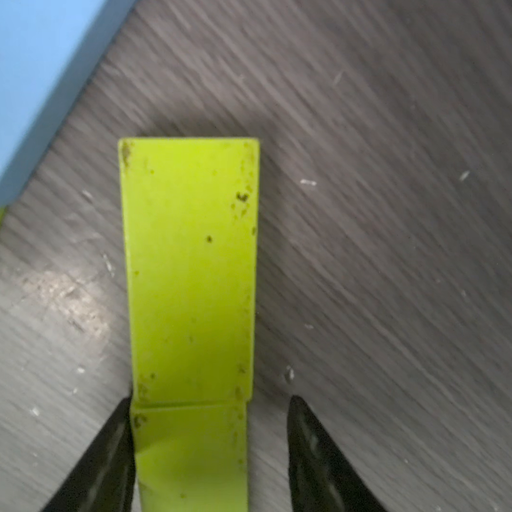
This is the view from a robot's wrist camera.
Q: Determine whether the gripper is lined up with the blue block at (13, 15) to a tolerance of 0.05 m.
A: No
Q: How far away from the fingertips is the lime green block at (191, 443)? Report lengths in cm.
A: 1.7 cm
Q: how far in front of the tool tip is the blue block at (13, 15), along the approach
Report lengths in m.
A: 0.008 m
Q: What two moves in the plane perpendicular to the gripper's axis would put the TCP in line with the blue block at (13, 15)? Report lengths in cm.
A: Left: 4.0 cm, then up: 9.4 cm
